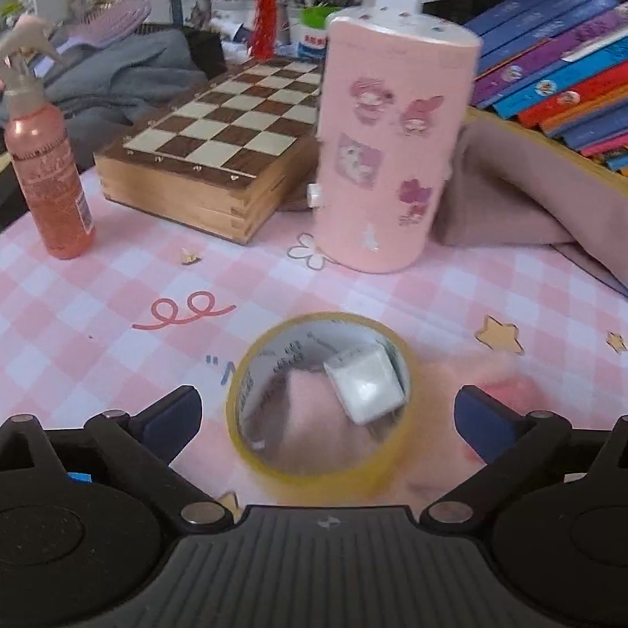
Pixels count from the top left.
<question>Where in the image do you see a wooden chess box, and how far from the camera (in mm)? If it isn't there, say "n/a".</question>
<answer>column 209, row 152, 287 millimeters</answer>
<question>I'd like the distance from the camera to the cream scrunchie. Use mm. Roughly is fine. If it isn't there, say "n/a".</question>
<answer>n/a</answer>
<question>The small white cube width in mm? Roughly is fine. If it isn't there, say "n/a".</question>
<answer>28</answer>
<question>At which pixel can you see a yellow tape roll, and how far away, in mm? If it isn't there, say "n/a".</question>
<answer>column 323, row 399, 195 millimeters</answer>
